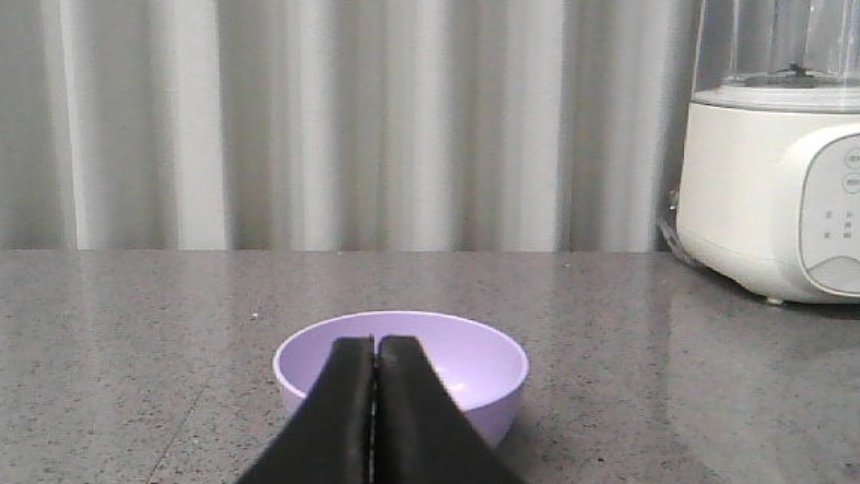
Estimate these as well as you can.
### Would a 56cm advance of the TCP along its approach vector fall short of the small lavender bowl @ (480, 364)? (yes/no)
No.

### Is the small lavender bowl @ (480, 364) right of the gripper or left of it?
right

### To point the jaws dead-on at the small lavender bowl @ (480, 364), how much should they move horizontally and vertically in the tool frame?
Right 6.0cm, down 17.0cm.

